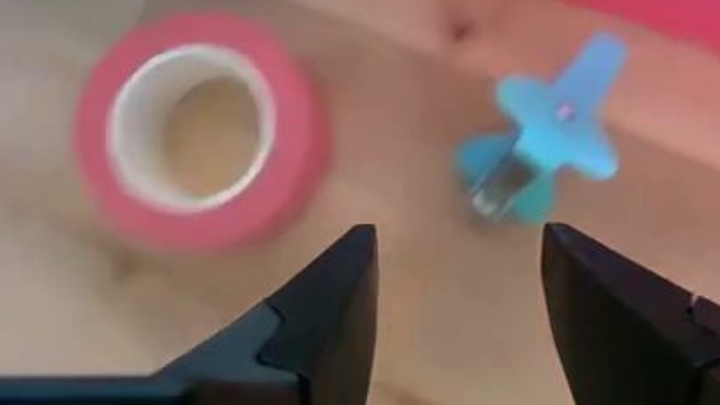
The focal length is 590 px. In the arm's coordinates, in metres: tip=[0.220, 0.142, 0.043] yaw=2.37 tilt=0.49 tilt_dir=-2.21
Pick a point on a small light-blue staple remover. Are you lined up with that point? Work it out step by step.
Small light-blue staple remover: at (552, 146)
Going straight down, the gripper lands at: (471, 247)
Offset right in the image ≈ 0.017 m
Offset up in the image ≈ 0.022 m
Image right, in the arm's axes = (cos(yaw), sin(yaw)) = (cos(2.37), sin(2.37)) = (-0.717, 0.697)
Image up, in the arm's axes = (-sin(yaw), cos(yaw)) = (-0.697, -0.717)
Move = offset right × image right + offset up × image up = 0.017 × (-0.717, 0.697) + 0.022 × (-0.697, -0.717) = (-0.028, -0.004) m
Goal = tip + move = (0.220, 0.142) + (-0.028, -0.004) = (0.192, 0.138) m
Distance to move = √((-0.028)² + (-0.004)²) = 0.028 m
Lined up (within 0.02 m)? 0.028 ≥ 0.02, so no
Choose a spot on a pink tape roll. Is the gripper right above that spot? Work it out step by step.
Pink tape roll: at (197, 131)
Going straight down, the gripper lands at: (471, 247)
Offset right in the image ≈ -0.082 m
Offset up in the image ≈ 0.034 m
Image right, in the arm's axes = (cos(yaw), sin(yaw)) = (cos(2.37), sin(2.37)) = (-0.717, 0.697)
Image up, in the arm's axes = (-sin(yaw), cos(yaw)) = (-0.697, -0.717)
Move = offset right × image right + offset up × image up = -0.082 × (-0.717, 0.697) + 0.034 × (-0.697, -0.717) = (0.035, -0.082) m
Goal = tip + move = (0.220, 0.142) + (0.035, -0.082) = (0.255, 0.060) m
Distance to move = √(0.035² + (-0.082)²) = 0.089 m
Lined up (within 0.02 m)? 0.089 ≥ 0.02, so no
